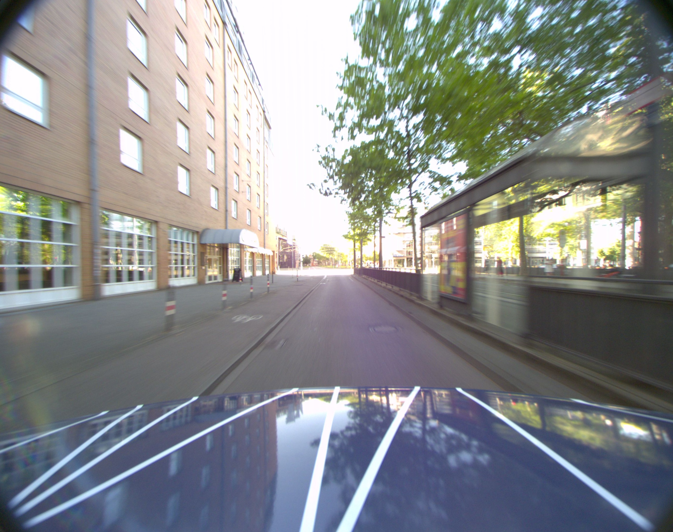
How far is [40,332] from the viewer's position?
5.49 m

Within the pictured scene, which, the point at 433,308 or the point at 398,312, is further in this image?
the point at 398,312

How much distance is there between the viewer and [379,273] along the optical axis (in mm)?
14741

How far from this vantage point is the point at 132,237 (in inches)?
449

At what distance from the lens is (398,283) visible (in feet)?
33.1

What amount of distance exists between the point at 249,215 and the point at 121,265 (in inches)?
681

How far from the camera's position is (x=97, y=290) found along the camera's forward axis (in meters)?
9.30

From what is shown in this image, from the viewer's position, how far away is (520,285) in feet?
49.7

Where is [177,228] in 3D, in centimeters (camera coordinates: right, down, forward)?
(-994, -245, 1462)

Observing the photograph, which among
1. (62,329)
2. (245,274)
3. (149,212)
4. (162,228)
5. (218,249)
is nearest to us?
(62,329)

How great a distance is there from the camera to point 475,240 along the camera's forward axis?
4468mm

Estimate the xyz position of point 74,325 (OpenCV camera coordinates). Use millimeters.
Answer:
(-6838, 1482, 6143)

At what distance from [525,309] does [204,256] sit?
18.8 m

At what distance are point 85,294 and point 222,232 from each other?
889 cm

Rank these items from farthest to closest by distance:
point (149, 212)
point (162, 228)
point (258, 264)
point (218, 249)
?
point (258, 264)
point (218, 249)
point (162, 228)
point (149, 212)

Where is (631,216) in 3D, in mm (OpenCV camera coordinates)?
(34853, -6168, 28100)

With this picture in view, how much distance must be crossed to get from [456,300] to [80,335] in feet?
27.6

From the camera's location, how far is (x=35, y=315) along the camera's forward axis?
23.7ft

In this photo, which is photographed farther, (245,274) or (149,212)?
(245,274)

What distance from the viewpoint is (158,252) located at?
41.9 feet

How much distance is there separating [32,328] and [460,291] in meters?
10.0

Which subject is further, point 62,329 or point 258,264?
point 258,264

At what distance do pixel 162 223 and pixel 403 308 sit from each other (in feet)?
44.4
